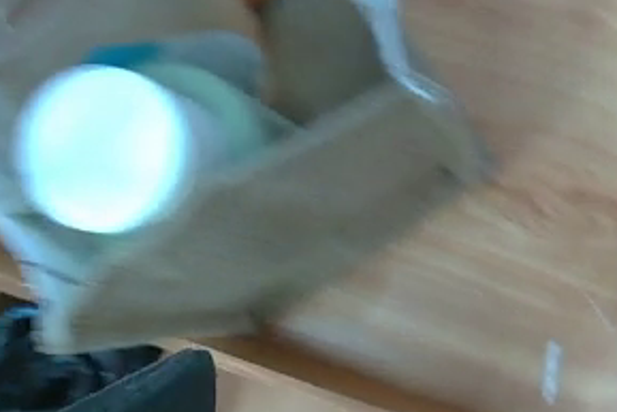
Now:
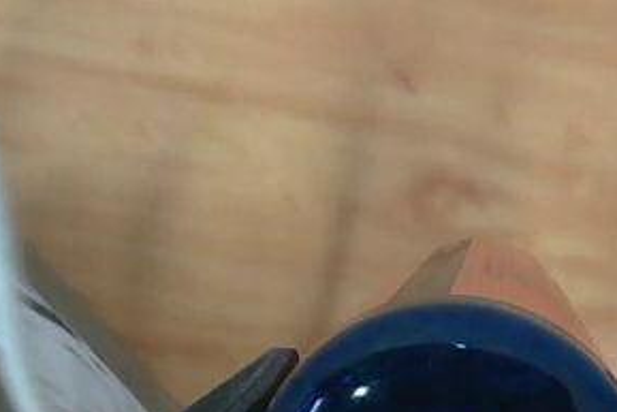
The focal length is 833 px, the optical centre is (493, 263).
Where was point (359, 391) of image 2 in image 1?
moved
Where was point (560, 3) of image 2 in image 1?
out of view
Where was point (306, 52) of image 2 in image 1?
out of view
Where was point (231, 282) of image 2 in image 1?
out of view
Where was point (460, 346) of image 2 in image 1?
moved
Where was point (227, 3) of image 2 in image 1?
out of view
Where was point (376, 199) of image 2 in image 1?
out of view
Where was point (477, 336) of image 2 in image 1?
moved
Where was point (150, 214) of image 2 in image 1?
out of view
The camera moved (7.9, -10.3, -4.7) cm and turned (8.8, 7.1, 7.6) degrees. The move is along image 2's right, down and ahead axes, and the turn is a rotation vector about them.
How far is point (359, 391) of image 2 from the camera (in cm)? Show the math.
In image 1: it moved, so can't triangulate
Estimated depth: about 10.0 cm
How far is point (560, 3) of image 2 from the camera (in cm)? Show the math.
In image 1: out of view, so can't triangulate
Estimated depth: about 48.1 cm
